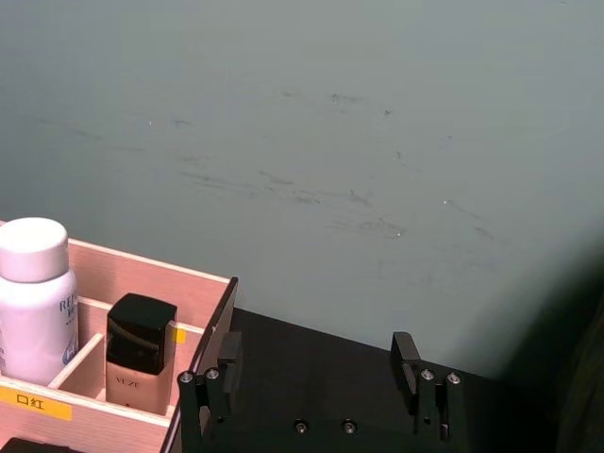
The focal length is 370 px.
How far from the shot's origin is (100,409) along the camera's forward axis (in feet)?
0.710

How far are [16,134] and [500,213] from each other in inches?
23.36

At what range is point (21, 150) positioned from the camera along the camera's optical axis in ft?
1.552

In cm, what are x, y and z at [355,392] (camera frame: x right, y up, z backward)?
(6.2, -18.1, -40.6)

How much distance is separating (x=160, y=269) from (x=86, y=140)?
0.250 metres

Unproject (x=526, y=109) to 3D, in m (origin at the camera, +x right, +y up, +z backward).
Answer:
(0.228, 0.118, -0.370)

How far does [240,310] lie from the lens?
48.9 cm

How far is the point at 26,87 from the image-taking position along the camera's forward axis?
1.440 feet

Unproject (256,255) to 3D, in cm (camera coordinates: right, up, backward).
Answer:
(-5.5, -3.7, -47.8)

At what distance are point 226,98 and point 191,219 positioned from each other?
158mm

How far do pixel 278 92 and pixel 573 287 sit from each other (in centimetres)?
40.9

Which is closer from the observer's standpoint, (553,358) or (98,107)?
(98,107)

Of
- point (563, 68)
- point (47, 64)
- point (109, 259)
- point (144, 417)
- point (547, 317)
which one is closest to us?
point (144, 417)

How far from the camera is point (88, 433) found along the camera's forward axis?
225 millimetres

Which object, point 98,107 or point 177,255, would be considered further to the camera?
point 177,255

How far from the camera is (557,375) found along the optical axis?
47.8cm

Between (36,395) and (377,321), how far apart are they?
1.231 feet

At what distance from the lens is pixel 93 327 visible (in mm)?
272

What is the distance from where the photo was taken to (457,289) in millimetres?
456

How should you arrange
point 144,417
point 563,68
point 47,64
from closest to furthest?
1. point 144,417
2. point 563,68
3. point 47,64

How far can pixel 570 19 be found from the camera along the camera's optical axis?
1.103 ft

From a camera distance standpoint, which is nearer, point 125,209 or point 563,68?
point 563,68

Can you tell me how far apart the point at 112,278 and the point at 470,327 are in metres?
0.419
